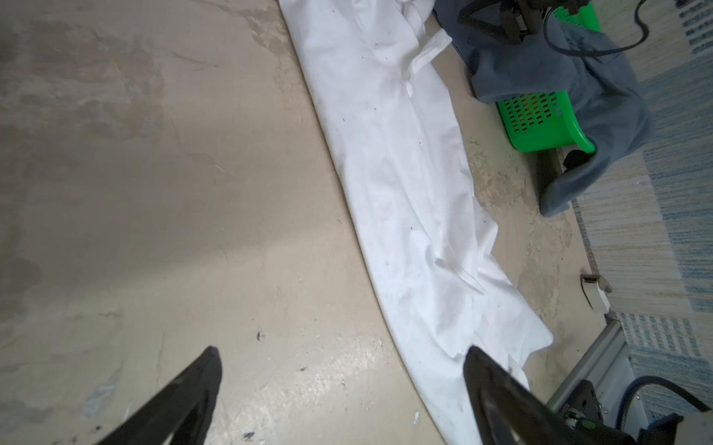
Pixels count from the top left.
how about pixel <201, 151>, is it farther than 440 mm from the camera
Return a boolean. False
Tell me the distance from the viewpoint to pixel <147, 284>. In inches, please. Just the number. 6.9
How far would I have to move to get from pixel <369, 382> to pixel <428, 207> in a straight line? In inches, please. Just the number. 7.8
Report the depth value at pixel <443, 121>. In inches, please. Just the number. 13.3
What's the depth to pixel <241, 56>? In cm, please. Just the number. 23.5
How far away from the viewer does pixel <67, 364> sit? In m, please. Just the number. 0.151
